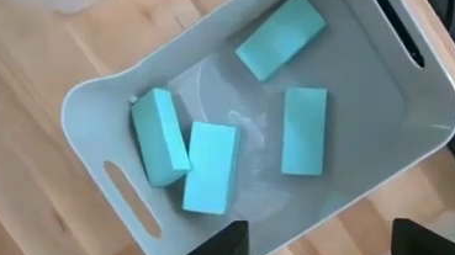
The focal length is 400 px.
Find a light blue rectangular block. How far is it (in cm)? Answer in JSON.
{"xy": [210, 184], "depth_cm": 27.1}
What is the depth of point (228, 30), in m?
0.274
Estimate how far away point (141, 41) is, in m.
0.297
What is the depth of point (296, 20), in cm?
27.3
